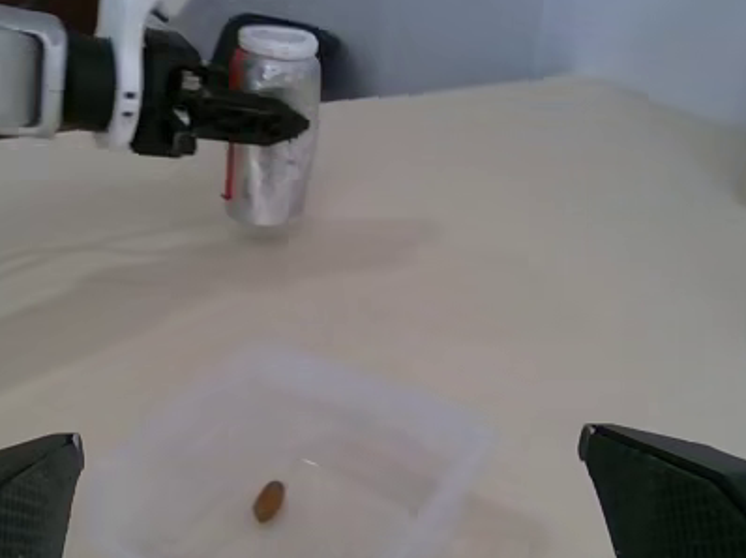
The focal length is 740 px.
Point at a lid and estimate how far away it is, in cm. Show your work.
Location: (291, 44)
Opposite edges: (238, 37), (318, 47)
Size in pixels = sqrt((318 - 238)^2 + (47 - 37)^2) = 81 px
True size ≈ 4.5 cm
Distance from the camera = focal length * true size / size in pixels = 740 * 4.5 / 81 = 41.1 cm
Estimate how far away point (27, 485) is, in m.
0.082
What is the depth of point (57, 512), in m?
0.091
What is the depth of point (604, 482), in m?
0.097
